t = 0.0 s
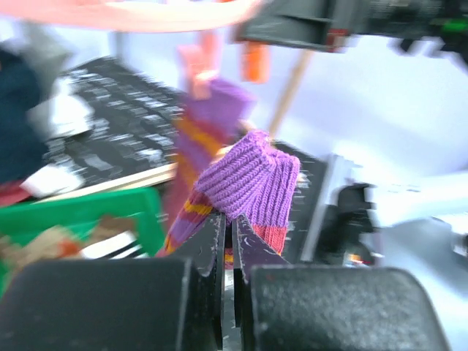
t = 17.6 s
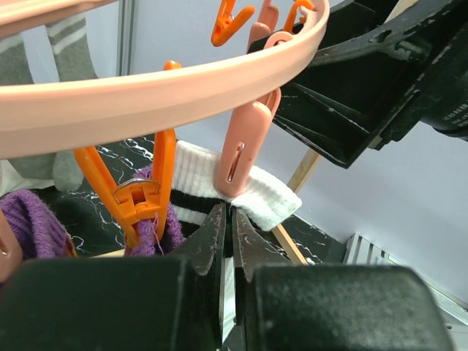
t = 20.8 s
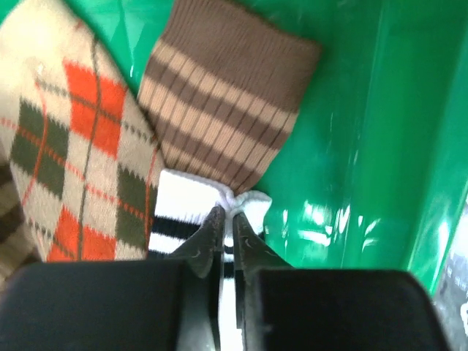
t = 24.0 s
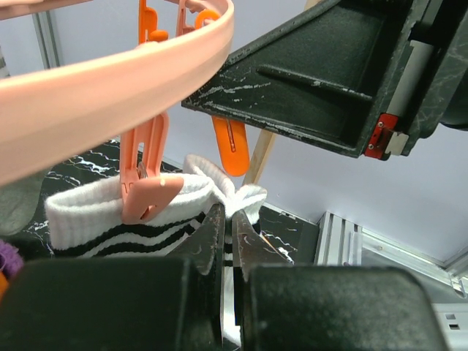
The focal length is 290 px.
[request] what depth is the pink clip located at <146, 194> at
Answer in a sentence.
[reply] The distance from the camera to the pink clip located at <146, 194> is 0.116 m.
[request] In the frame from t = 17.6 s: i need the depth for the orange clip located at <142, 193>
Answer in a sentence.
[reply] Seen from the camera, the orange clip located at <142, 193> lies at a depth of 0.122 m.
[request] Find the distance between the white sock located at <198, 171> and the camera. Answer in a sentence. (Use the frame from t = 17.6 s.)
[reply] The distance between the camera and the white sock located at <198, 171> comes out to 0.142 m.
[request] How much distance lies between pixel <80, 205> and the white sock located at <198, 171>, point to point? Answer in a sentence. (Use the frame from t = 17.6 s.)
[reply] Measured in 3D, the distance from pixel <80, 205> to the white sock located at <198, 171> is 0.449 m.
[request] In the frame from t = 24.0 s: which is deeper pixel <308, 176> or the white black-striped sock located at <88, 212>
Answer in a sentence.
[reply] Of pixel <308, 176> and the white black-striped sock located at <88, 212>, the one with the larger depth is pixel <308, 176>.
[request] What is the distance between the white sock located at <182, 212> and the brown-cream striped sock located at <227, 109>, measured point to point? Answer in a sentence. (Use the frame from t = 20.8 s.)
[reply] The distance from the white sock located at <182, 212> to the brown-cream striped sock located at <227, 109> is 0.053 m.
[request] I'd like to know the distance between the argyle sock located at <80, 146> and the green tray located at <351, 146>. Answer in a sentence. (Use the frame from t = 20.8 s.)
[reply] From the argyle sock located at <80, 146> to the green tray located at <351, 146> it is 0.130 m.
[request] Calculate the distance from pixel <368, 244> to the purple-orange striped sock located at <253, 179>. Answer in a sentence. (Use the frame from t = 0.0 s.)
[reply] The 3D distance between pixel <368, 244> and the purple-orange striped sock located at <253, 179> comes to 0.583 m.
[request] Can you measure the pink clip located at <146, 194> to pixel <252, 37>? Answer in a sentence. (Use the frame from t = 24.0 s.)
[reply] The distance separating the pink clip located at <146, 194> and pixel <252, 37> is roughly 0.451 m.
